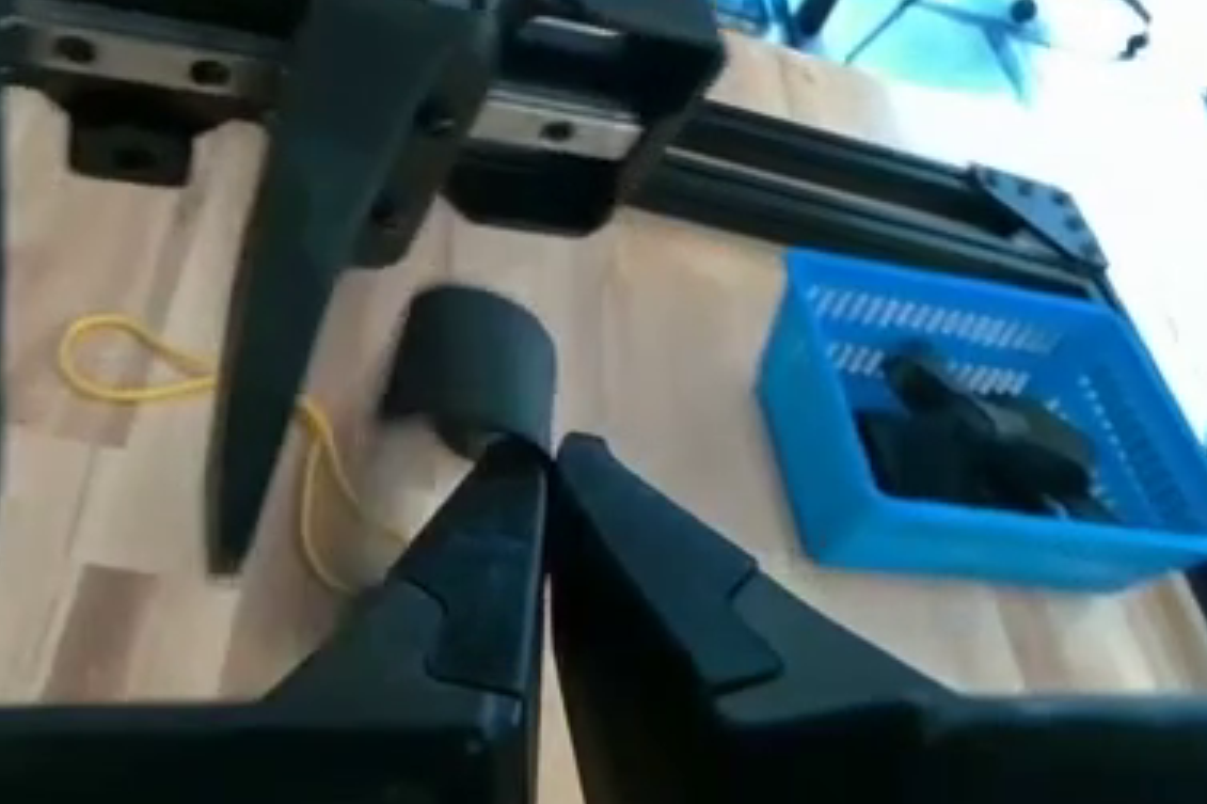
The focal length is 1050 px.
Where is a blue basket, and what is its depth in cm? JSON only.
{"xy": [1035, 347], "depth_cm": 42.6}
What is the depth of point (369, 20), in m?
0.143
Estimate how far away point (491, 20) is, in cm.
15.0
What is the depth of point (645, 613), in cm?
6.8
